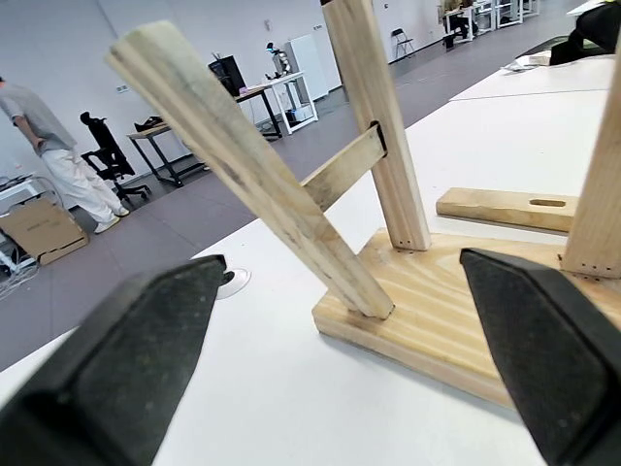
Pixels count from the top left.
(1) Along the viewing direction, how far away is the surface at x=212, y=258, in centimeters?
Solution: 9.3 cm
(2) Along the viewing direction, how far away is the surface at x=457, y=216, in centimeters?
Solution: 34.5 cm
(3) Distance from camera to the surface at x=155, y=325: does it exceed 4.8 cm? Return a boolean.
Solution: true
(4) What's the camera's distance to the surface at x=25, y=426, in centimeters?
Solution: 4.1 cm
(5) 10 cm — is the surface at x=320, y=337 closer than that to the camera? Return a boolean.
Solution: false
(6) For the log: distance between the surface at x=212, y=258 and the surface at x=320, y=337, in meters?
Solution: 0.199 m
